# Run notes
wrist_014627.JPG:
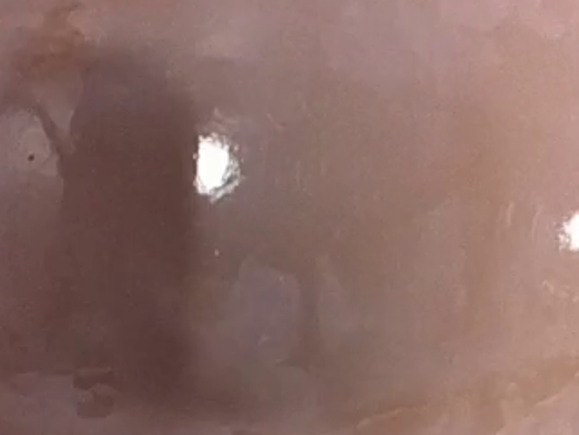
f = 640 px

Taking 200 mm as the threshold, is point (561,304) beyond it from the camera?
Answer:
No.
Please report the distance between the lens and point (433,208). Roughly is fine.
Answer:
110 mm.
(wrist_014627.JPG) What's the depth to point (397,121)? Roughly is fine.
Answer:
108 mm.
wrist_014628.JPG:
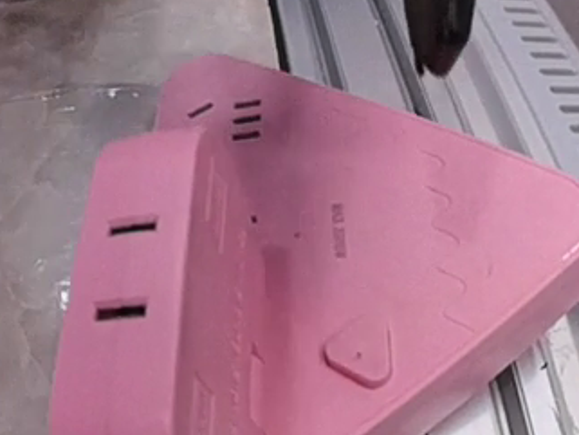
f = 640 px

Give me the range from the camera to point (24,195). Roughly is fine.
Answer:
203 mm.
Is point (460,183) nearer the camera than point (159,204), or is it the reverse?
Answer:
Point (159,204).
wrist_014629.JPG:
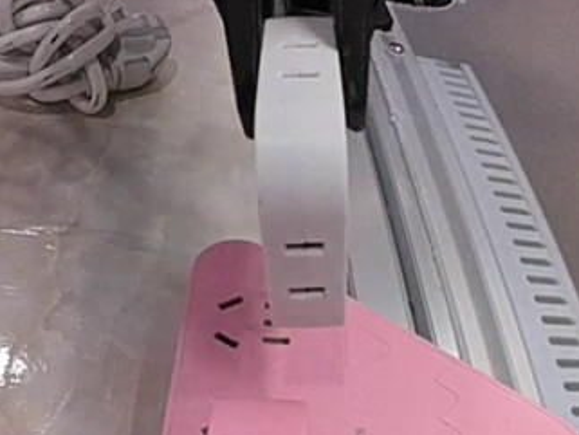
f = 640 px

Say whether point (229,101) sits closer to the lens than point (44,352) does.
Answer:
No.
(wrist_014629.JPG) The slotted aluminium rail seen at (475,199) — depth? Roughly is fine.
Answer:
299 mm.
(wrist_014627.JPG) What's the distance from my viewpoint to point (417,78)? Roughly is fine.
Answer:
108 mm.
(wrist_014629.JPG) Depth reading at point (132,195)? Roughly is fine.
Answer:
256 mm.
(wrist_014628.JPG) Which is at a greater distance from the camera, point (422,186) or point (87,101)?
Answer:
Point (87,101).
